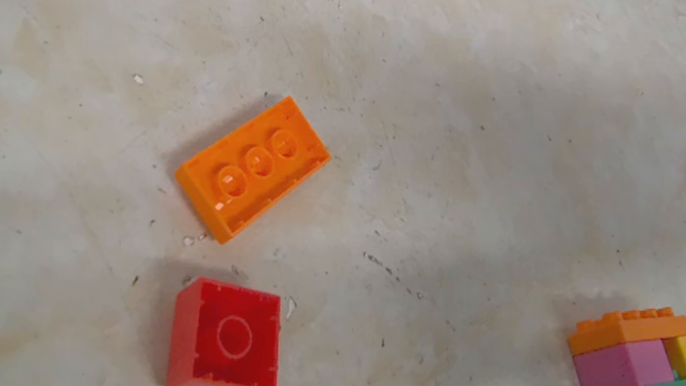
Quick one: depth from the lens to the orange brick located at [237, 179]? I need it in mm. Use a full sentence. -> The z-distance from the camera to the orange brick located at [237, 179] is 267 mm.
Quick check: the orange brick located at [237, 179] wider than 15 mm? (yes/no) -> Yes
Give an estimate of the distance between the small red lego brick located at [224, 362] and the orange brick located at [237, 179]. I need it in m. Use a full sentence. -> The distance from the small red lego brick located at [224, 362] to the orange brick located at [237, 179] is 0.067 m.
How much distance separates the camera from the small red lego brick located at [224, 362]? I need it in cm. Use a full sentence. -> The z-distance from the camera to the small red lego brick located at [224, 362] is 22.3 cm.
